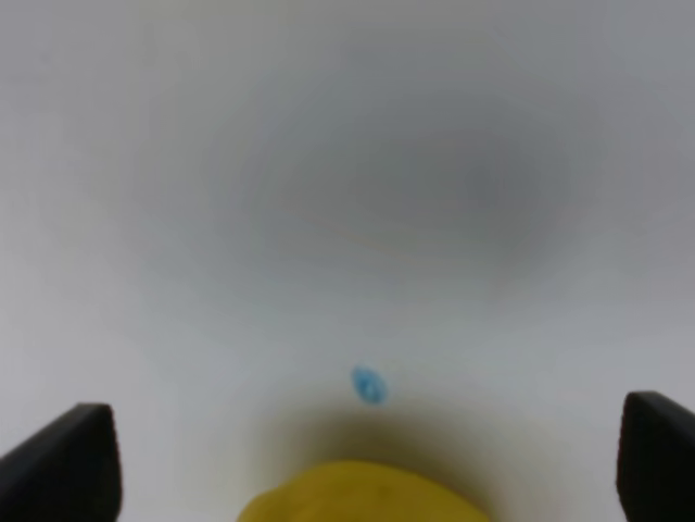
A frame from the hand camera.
Seen from the camera, point column 558, row 129 lies at a depth of 14.8 centimeters.
For point column 504, row 427 versus point column 441, row 147, the deeper object is point column 504, row 427.
Measured from the camera, point column 91, row 52 is 13.5 centimeters away.
The range from the camera to point column 628, row 301 is 16.7 centimeters.
The camera is separated from point column 560, row 62 by 14.2 centimeters.
